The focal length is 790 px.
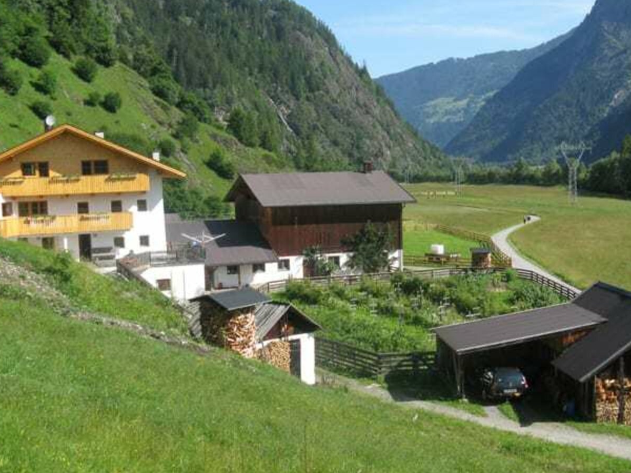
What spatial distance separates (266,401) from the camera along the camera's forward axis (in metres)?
16.1

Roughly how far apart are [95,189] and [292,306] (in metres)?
23.2

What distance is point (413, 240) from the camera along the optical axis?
7288 centimetres

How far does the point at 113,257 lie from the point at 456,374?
25.1 m

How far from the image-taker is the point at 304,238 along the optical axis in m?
54.1

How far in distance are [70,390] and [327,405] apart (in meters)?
6.78

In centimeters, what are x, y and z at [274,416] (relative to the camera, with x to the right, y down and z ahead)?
(-74, 330, 1457)

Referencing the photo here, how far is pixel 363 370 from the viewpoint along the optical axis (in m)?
30.8

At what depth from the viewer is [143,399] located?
43.0 ft

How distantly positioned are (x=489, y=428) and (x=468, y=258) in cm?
3961

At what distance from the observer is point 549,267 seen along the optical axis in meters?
59.5

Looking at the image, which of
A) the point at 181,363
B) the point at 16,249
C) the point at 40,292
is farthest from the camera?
the point at 16,249

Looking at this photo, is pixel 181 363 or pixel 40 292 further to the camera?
pixel 40 292

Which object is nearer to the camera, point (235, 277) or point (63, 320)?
point (63, 320)

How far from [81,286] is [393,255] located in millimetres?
32241

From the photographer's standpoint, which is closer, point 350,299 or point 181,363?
point 181,363

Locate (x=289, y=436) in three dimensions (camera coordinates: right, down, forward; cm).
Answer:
(-42, 328, 1302)

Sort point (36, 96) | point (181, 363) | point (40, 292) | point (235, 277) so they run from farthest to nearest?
point (36, 96)
point (235, 277)
point (40, 292)
point (181, 363)

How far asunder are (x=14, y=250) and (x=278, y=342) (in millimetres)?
9370

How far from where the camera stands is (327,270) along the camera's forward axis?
53685mm

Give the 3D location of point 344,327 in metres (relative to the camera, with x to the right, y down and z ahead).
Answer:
(1.39, 4.39, 38.26)

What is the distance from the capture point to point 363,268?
178 ft

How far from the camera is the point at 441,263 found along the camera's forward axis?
195 ft
